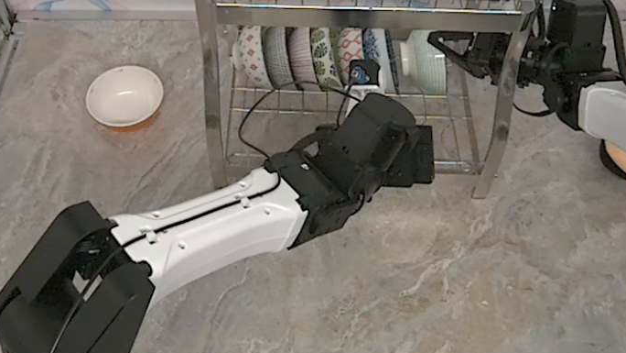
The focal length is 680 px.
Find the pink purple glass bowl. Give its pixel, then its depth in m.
(303, 72), 1.025 m
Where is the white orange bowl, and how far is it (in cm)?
(129, 99), 108.4 cm
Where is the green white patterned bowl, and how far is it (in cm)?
(252, 71), 102.5 cm
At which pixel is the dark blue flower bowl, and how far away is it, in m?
(278, 58), 1.022 m
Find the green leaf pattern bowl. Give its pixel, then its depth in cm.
(322, 49), 101.9 cm
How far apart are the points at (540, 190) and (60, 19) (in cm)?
86.0
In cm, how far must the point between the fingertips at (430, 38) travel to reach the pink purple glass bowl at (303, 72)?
19.6
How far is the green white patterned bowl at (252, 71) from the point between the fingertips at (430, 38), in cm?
26.7
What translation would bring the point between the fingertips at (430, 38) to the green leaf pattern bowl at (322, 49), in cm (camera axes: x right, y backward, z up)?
-14.7, -6.8, -1.2
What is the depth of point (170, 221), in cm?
52.3
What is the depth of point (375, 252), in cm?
95.0
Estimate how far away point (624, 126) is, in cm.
68.5
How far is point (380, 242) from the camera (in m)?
0.956
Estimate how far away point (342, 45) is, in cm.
102.6
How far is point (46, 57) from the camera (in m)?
1.180
